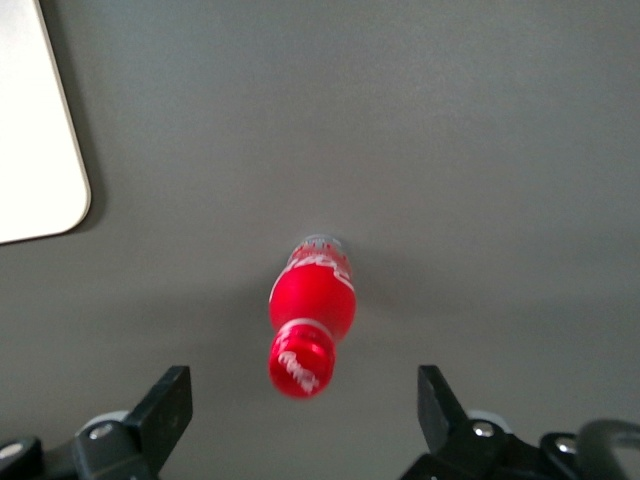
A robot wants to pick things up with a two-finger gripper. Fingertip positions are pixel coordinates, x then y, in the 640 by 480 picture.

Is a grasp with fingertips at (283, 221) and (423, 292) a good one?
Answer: No

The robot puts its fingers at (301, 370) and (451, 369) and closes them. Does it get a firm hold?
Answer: No

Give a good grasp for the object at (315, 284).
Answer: [[241, 293], [375, 369]]

